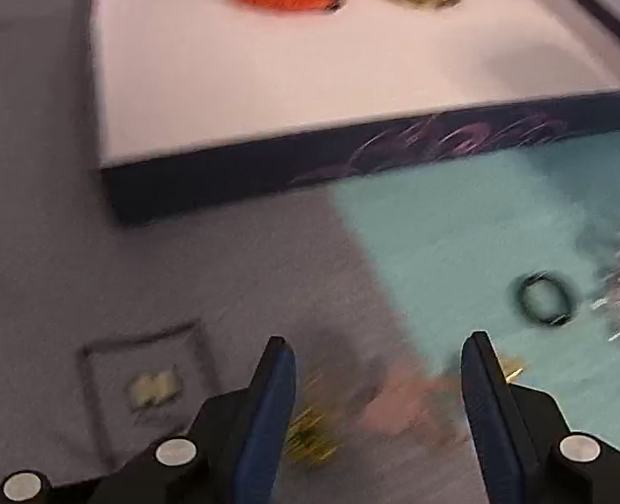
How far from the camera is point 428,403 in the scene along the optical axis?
15.5 centimetres

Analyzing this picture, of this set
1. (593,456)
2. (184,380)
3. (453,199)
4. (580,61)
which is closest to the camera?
(593,456)

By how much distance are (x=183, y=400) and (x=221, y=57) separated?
16.3cm

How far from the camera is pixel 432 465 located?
14.3 centimetres

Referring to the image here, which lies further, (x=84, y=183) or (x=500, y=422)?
(x=84, y=183)

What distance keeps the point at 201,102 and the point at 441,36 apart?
5.58 inches

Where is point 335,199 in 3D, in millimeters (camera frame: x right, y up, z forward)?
(9, 20, 199)

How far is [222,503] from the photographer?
74 mm

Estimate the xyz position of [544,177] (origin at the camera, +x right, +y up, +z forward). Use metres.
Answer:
(0.103, 0.032, 0.218)

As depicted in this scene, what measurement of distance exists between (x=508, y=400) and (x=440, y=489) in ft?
0.212

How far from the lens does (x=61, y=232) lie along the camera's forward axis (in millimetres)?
179

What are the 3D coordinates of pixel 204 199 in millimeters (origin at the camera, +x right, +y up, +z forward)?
(-37, 18, 185)

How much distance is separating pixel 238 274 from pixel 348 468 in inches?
2.83

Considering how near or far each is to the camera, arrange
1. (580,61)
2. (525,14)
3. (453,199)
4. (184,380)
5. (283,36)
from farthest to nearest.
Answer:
(525,14)
(580,61)
(283,36)
(453,199)
(184,380)

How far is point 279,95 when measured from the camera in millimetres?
228

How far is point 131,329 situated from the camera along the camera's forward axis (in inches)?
6.32

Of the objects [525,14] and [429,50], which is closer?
[429,50]

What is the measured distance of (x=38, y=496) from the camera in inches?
2.75

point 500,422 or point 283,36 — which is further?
point 283,36

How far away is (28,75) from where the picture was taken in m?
0.226

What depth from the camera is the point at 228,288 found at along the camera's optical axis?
0.173 meters

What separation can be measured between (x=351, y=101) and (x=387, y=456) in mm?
153

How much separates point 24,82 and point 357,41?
0.170 metres
